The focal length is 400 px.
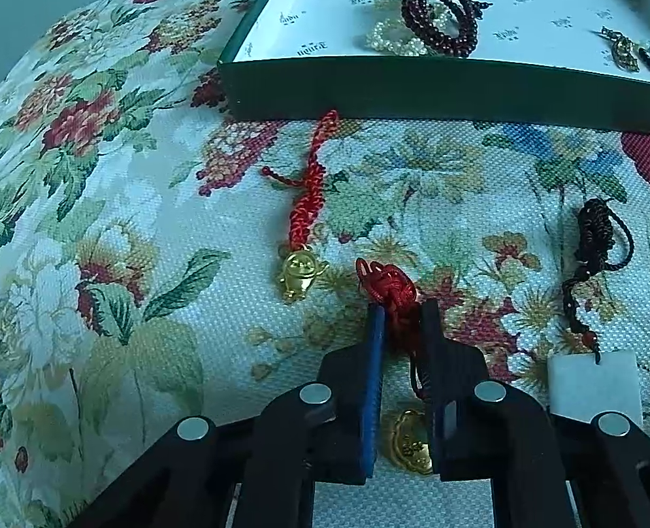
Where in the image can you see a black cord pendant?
(594, 236)

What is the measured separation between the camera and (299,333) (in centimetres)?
13.8

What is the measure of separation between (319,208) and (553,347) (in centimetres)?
10.0

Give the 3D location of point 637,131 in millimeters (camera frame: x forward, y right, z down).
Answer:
(156, 164, -68)

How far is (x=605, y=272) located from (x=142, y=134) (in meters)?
0.241

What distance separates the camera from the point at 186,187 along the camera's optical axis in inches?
7.01

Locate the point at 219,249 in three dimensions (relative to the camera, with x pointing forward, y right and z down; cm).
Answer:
(15.9, -4.3, -0.5)

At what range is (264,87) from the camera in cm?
17.2

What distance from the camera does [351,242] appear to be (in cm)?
15.3

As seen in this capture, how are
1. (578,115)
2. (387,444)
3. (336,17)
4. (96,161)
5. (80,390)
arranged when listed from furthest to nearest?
1. (336,17)
2. (96,161)
3. (578,115)
4. (80,390)
5. (387,444)

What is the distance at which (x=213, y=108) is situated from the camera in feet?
0.671

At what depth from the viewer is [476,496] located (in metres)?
0.102

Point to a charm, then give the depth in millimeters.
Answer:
[389,285], 129 millimeters

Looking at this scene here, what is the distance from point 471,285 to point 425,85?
0.090 m

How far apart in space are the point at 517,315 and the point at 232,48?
0.175 m

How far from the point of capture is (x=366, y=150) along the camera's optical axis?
175 millimetres

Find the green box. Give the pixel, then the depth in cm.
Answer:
[497,99], 15.9 cm

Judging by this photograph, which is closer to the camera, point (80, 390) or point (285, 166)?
point (80, 390)

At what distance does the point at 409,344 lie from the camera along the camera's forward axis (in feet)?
0.397

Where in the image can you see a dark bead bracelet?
[437,7]

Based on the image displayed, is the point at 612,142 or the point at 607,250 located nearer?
the point at 607,250
